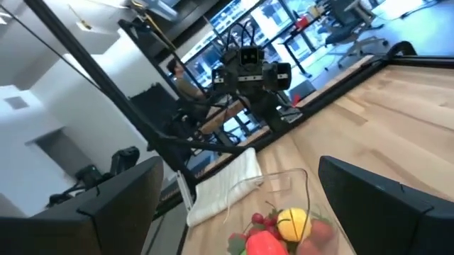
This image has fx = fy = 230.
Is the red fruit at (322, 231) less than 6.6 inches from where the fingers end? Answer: no
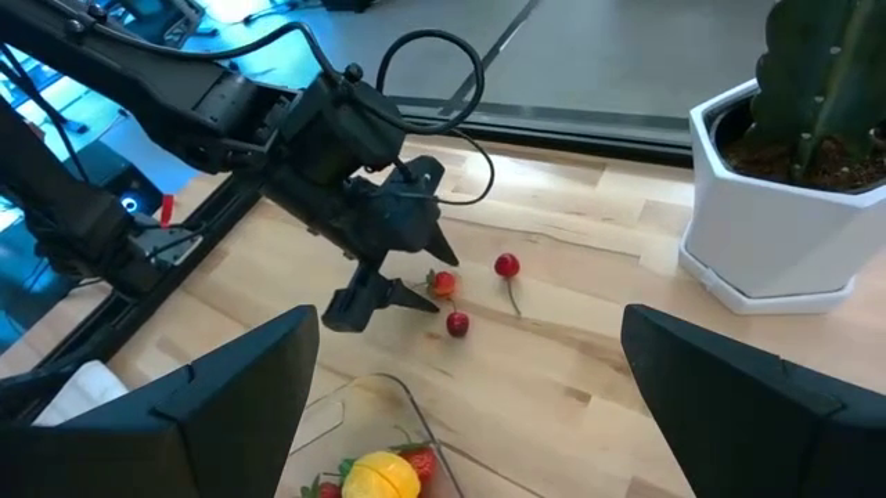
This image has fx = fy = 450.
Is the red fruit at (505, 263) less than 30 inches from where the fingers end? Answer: yes
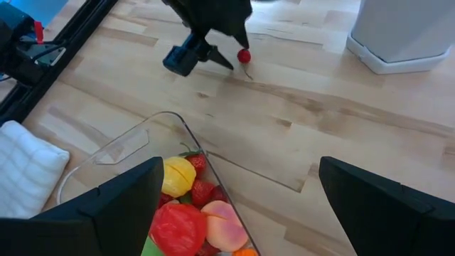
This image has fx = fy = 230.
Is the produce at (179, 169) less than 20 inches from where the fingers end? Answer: yes
